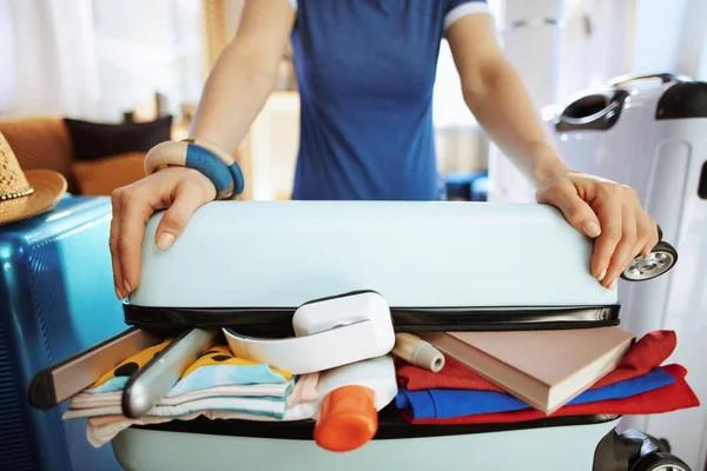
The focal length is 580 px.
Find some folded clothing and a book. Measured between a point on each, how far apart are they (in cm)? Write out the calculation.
Folded clothing: at (596, 408), depth ≈ 41.2 cm
Book: at (537, 360), depth ≈ 40.4 cm
Gap in the image plane ≈ 5.7 cm
Depth gap = 41.2 - 40.4 = 0.8 cm
Straight-line distance = √(gap in the image plane² + depth gap²) = √(5.7² + 0.8²) = 5.8 cm
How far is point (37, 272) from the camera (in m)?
0.57
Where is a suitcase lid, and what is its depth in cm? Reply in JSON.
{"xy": [370, 254], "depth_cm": 44.5}
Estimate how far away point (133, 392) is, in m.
0.36
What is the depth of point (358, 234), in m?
0.44
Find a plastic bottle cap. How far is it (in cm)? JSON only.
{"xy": [347, 418], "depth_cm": 35.2}
